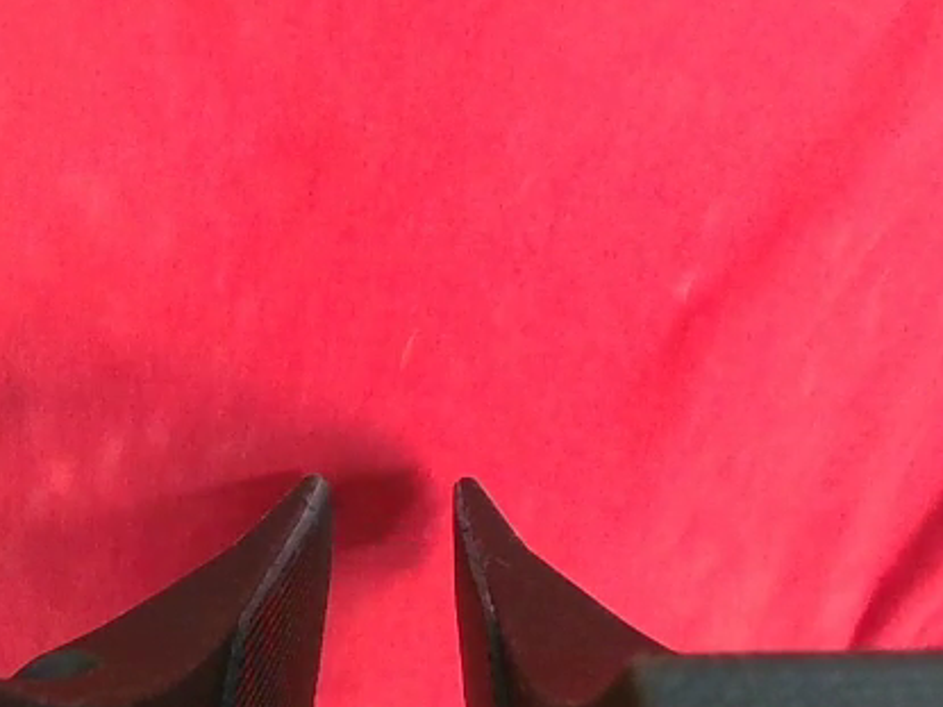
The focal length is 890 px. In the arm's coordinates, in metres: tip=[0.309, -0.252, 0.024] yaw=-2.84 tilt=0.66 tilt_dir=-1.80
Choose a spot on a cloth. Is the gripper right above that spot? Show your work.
Cloth: pixel (673, 185)
Going straight down, the gripper lands at: (369, 479)
Offset right in the image ≈ 0.058 m
Offset up in the image ≈ 0.049 m
Image right, in the arm's axes = (cos(yaw), sin(yaw)) = (cos(-2.84), sin(-2.84)) = (-0.955, -0.297)
Image up, in the arm's axes = (-sin(yaw), cos(yaw)) = (0.297, -0.955)
Move = offset right × image right + offset up × image up = 0.058 × (-0.955, -0.297) + 0.049 × (0.297, -0.955) = (-0.041, -0.064) m
New position = tip + move = (0.309, -0.252) + (-0.041, -0.064) = (0.268, -0.316) m
Distance to move = √((-0.041)² + (-0.064)²) = 0.076 m
Lined up (within 0.02 m)? 0.076 ≥ 0.02, so no
